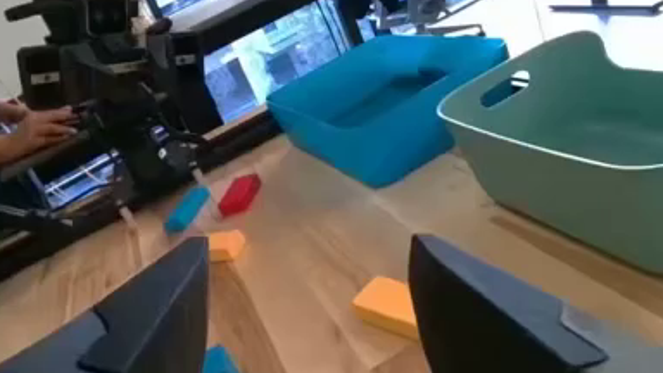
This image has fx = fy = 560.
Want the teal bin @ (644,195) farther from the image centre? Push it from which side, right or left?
left

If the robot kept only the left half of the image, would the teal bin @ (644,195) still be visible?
no

